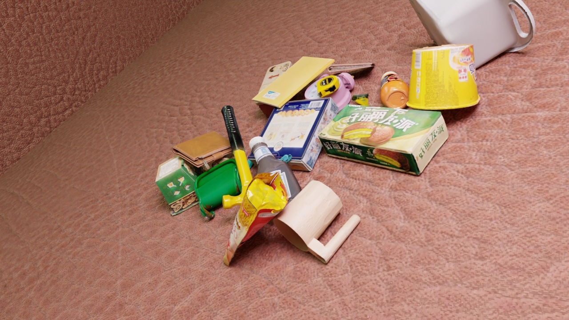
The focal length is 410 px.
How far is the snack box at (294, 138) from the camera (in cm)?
98.4
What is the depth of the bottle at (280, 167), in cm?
86.3
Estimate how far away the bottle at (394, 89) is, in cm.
94.3
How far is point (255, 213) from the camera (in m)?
0.727
